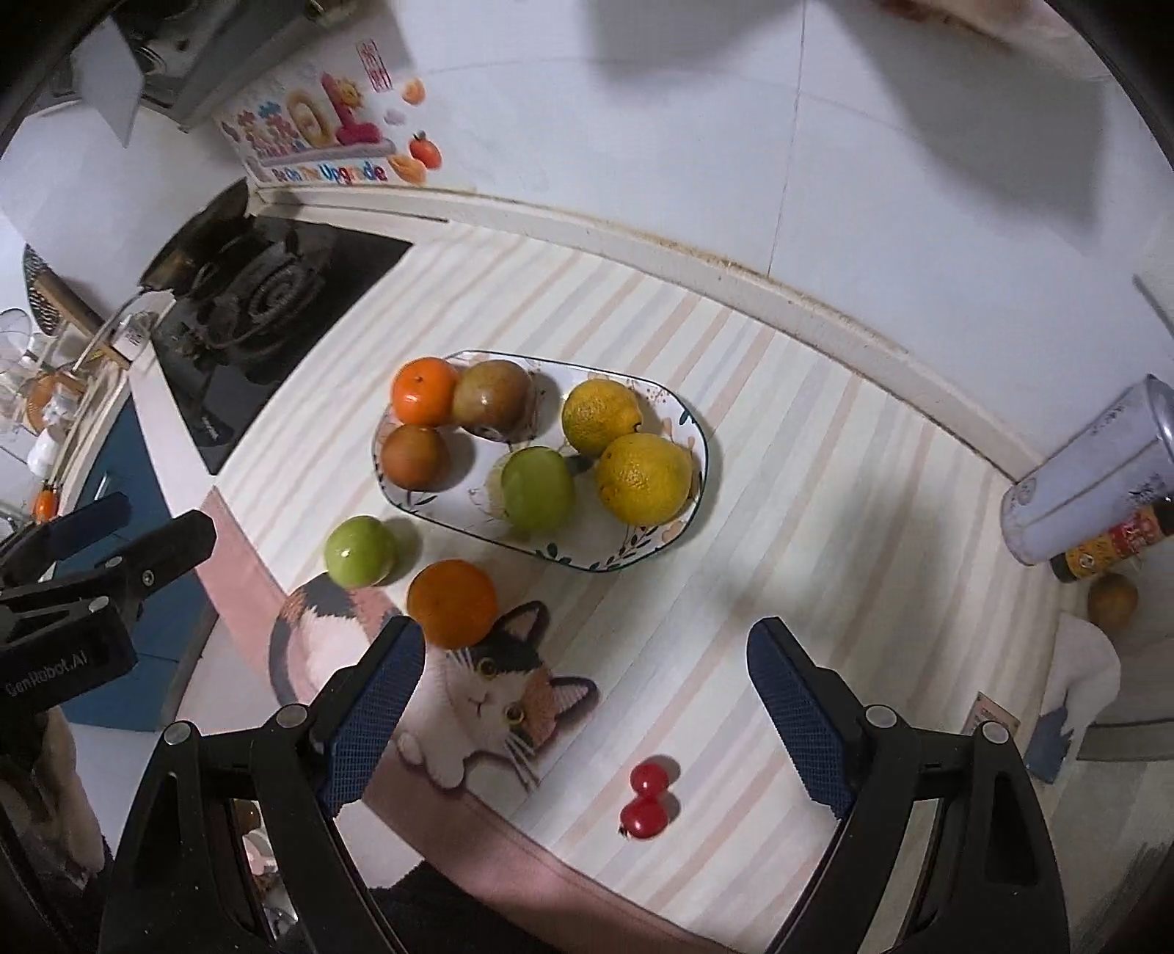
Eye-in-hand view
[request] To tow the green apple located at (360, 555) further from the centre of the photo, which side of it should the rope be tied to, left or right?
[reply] left
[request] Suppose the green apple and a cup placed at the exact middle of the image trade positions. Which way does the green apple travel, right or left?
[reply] right
